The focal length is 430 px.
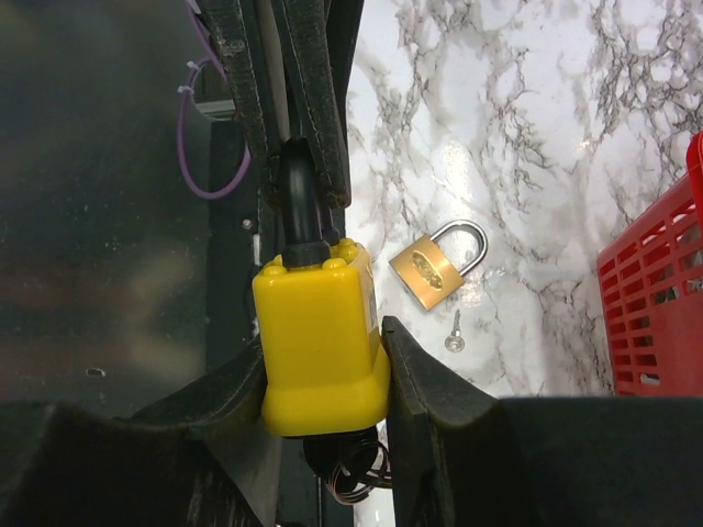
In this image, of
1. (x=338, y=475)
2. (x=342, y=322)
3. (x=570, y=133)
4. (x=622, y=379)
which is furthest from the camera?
(x=570, y=133)

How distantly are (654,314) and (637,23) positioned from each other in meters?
0.37

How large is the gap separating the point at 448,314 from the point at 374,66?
1.017ft

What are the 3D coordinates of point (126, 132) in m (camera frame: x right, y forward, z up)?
(-0.292, 0.548, 0.171)

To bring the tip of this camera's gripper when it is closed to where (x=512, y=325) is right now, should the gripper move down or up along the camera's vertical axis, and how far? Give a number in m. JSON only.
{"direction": "down", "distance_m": 0.042}

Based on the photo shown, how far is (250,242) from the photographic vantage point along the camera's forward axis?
498 millimetres

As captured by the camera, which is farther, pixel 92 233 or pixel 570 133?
pixel 92 233

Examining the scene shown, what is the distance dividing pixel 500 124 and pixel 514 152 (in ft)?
0.12

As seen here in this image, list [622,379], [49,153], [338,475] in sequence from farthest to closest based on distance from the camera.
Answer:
[49,153], [622,379], [338,475]

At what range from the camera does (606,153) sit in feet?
1.53

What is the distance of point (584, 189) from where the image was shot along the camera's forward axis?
46.2cm

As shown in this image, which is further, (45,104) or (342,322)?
(45,104)

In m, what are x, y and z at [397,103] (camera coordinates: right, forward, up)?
(0.050, 0.508, 0.191)

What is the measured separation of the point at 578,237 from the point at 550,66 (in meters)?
0.20

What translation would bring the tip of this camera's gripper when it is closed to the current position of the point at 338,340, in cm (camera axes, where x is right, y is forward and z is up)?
(0.3, -6.2, 0.4)

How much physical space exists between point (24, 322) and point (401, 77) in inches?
21.40

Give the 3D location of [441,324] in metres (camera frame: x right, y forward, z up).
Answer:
(0.092, 0.457, -0.062)

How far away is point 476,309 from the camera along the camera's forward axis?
0.46m

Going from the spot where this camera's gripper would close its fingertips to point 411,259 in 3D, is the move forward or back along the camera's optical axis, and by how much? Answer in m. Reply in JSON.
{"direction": "forward", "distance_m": 0.309}

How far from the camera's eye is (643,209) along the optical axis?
45.0 cm

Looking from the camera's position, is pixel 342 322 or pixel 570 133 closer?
pixel 342 322

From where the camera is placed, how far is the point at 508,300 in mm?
452

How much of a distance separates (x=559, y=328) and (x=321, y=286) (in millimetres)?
420

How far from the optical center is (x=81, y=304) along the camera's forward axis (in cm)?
51.3

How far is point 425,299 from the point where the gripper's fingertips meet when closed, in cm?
31.1

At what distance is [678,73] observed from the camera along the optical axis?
18.55 inches

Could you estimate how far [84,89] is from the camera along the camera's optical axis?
1.864 feet
